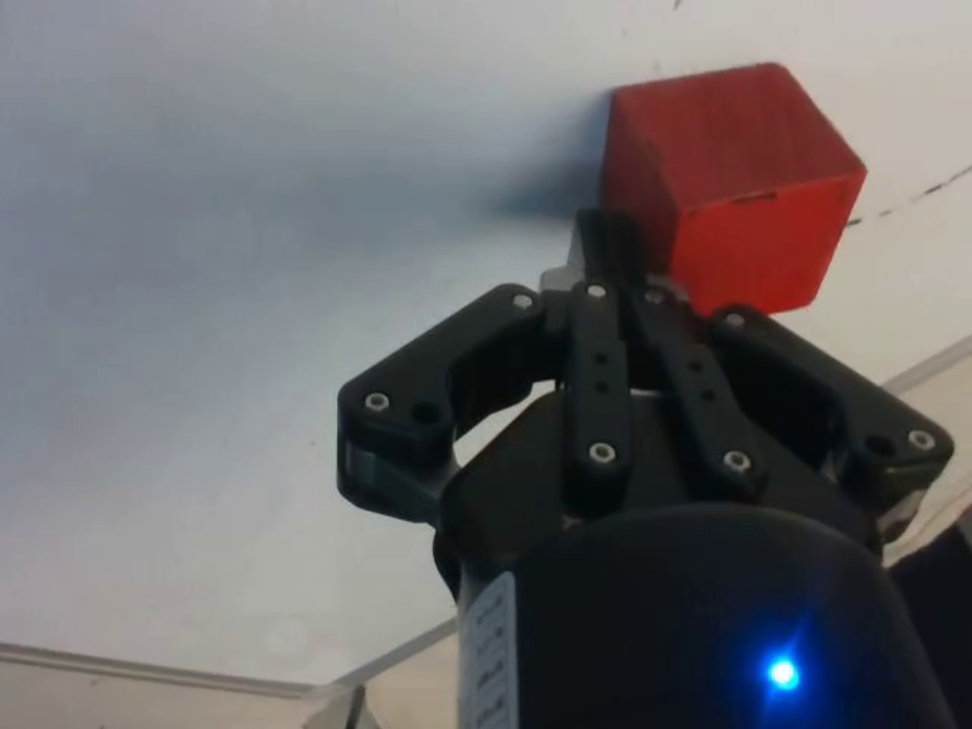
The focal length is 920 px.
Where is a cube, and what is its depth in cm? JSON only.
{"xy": [726, 179], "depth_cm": 22.0}
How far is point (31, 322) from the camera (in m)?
0.269
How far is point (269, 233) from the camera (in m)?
0.264
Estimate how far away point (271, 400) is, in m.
0.327
